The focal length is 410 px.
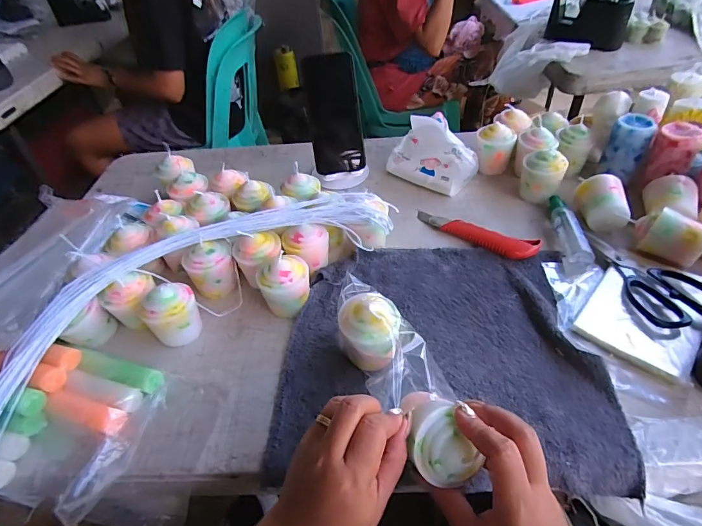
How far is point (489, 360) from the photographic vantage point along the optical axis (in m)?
0.412

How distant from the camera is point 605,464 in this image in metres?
0.342

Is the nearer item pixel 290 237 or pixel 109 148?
pixel 290 237

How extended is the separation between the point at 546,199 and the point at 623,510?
0.390m

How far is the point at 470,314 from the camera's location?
0.455m

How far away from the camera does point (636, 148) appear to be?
0.563 meters

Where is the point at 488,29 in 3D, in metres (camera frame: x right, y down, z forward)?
(0.471, -0.798, 1.383)

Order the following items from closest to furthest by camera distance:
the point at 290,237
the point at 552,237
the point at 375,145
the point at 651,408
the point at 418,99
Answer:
1. the point at 651,408
2. the point at 290,237
3. the point at 552,237
4. the point at 375,145
5. the point at 418,99

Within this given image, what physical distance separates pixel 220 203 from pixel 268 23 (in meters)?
1.596

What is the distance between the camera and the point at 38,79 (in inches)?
44.20

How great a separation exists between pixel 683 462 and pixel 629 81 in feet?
2.903

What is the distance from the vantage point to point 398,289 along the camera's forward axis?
489 mm

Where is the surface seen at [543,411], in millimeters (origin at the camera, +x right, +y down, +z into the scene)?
(174, 135, 369)

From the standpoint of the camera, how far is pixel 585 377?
0.389m

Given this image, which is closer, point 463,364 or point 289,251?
point 463,364

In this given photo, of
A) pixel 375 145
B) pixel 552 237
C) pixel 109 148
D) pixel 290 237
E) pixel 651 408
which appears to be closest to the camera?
pixel 651 408

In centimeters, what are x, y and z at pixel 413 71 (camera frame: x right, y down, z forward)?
(20.2, -61.9, 130.8)

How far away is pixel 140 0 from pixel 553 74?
3.390 feet

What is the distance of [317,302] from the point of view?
487 mm

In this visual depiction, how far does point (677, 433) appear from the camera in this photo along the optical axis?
0.355 m

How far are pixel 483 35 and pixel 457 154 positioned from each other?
1.067 metres

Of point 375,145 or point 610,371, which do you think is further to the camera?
point 375,145

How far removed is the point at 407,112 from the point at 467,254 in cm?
102.5
